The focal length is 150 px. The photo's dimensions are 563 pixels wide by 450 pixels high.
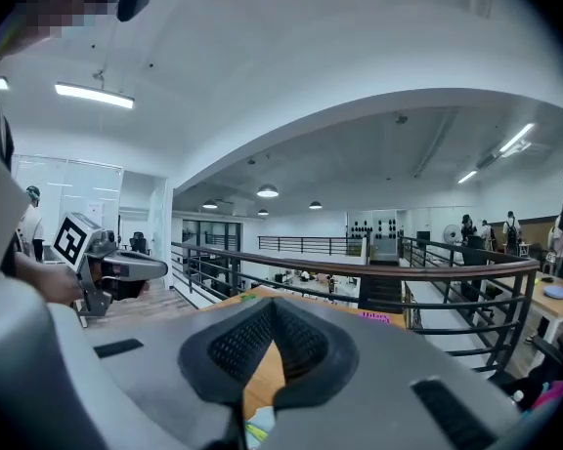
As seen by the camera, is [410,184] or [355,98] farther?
[410,184]

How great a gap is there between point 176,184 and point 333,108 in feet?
10.03

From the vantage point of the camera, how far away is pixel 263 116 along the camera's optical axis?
1280 millimetres

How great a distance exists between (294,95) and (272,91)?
0.35m

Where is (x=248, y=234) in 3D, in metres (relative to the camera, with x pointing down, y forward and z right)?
(0.518, 7.619, -1.714)

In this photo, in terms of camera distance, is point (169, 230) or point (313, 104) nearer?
point (313, 104)

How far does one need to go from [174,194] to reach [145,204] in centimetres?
207.1

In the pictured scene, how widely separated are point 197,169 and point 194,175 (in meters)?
0.12

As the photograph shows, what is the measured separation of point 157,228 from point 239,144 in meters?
2.72

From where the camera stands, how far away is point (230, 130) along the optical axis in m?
1.60

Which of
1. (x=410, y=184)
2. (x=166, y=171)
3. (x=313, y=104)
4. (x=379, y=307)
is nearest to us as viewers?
(x=379, y=307)

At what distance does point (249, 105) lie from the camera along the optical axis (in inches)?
55.94

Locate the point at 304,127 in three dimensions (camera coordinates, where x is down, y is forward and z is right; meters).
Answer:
(-0.848, 1.142, 0.204)

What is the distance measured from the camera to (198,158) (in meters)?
2.06

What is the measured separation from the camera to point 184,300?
6.996 feet

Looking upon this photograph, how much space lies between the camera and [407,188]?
4359 millimetres

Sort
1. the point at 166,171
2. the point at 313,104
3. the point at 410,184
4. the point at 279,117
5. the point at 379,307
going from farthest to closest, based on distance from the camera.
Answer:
the point at 410,184
the point at 166,171
the point at 279,117
the point at 313,104
the point at 379,307

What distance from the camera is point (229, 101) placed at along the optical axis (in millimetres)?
1697

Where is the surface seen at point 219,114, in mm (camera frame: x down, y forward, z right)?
(-1669, 1817, -924)

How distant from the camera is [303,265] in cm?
107.3

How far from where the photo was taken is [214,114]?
1.91 meters

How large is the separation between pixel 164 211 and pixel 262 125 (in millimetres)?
2523

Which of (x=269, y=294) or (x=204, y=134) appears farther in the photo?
(x=204, y=134)
